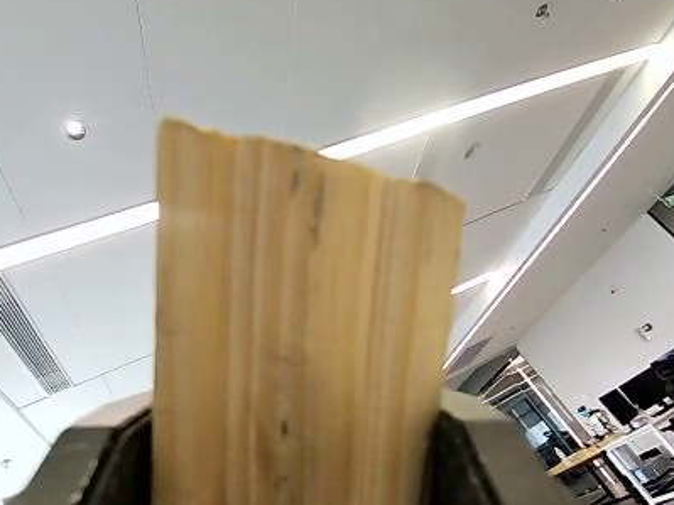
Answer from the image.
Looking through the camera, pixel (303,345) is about 7.3 cm away.
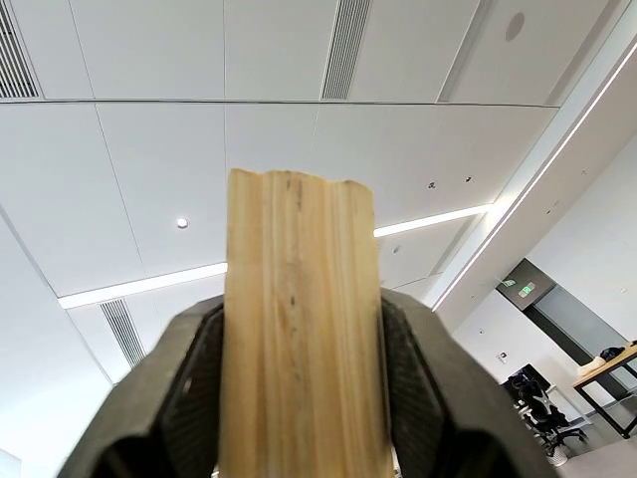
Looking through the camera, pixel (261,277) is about 8.0 cm away.
